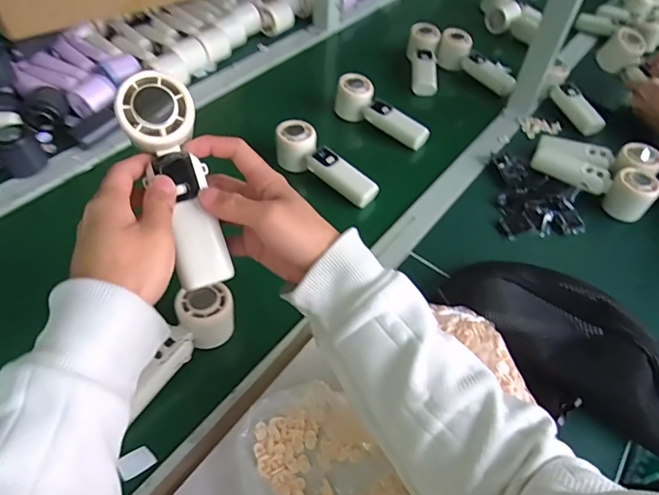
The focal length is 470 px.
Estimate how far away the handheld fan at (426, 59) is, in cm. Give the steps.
Opposite edges: (425, 22), (420, 96)
Actual size ≈ 14.1 cm
Size in the image = √((425 − 420)² + (96 − 22)²) = 74 px
Depth = focal length × actual size ÷ size in the image = 470 × 14.1 ÷ 74 = 89.6 cm
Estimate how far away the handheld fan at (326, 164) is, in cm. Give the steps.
Opposite edges: (275, 128), (364, 207)
Actual size ≈ 17.2 cm
Size in the image = √((364 − 275)² + (207 − 128)²) = 119 px
Depth = focal length × actual size ÷ size in the image = 470 × 17.2 ÷ 119 = 67.9 cm
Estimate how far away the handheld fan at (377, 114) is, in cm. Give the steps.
Opposite edges: (335, 92), (429, 133)
Actual size ≈ 16.7 cm
Size in the image = √((429 − 335)² + (133 − 92)²) = 103 px
Depth = focal length × actual size ÷ size in the image = 470 × 16.7 ÷ 103 = 76.2 cm
